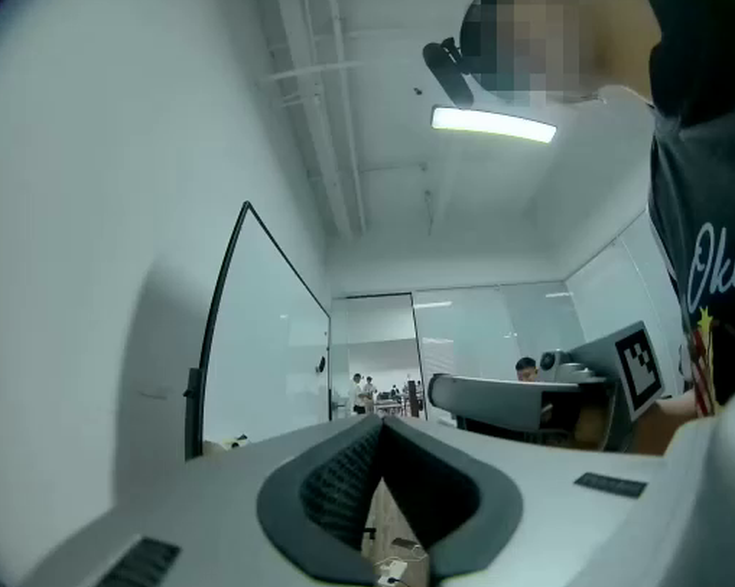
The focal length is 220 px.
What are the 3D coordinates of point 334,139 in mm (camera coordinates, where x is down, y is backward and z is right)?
(-1566, -1969, -350)

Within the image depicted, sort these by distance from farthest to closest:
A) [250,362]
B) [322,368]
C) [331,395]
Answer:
[331,395] > [322,368] > [250,362]

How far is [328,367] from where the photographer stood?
1.475 meters

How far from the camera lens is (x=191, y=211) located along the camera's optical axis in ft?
2.384

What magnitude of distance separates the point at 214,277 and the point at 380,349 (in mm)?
2272

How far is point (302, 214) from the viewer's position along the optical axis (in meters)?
2.166

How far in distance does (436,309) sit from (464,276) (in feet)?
2.022

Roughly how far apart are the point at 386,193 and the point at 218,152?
7.079 ft

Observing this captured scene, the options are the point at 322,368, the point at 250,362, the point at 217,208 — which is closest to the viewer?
the point at 250,362

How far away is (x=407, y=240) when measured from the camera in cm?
300.3

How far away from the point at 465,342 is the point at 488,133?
7.937 feet

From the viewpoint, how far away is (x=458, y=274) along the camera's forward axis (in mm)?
2707

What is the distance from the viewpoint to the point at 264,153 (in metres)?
1.338

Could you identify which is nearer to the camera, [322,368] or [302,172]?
[322,368]

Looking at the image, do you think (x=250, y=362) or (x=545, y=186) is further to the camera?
(x=545, y=186)

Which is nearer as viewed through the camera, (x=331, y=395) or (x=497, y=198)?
(x=331, y=395)

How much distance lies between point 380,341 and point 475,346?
116.2 centimetres

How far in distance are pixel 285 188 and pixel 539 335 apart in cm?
326.0

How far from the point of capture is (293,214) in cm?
192.4

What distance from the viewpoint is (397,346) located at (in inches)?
109.88

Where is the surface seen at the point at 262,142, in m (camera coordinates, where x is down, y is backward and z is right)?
(-1.051, -1.282, -0.732)

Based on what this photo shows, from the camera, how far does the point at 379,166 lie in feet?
7.719

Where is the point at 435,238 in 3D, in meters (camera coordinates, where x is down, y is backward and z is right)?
(-0.791, -2.971, 0.955)
